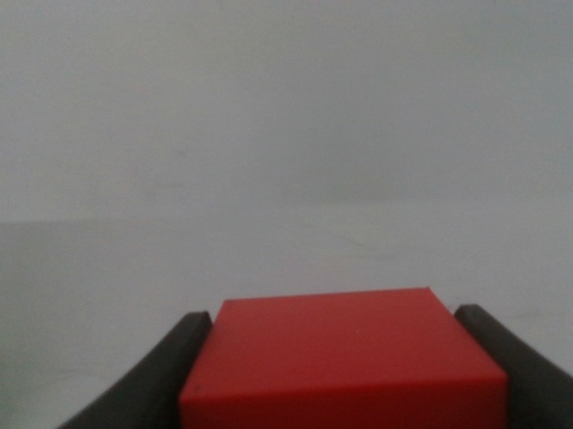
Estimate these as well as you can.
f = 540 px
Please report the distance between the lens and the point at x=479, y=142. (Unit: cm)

It's about 21.6 cm away.

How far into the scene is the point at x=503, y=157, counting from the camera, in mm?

Estimated at 215 mm.

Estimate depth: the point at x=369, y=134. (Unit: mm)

Somewhere near 219 mm.

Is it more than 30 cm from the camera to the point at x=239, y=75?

No

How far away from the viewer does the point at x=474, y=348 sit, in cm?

Somewhere near 9.7 cm.

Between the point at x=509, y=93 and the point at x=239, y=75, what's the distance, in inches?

Estimated: 4.4 in.

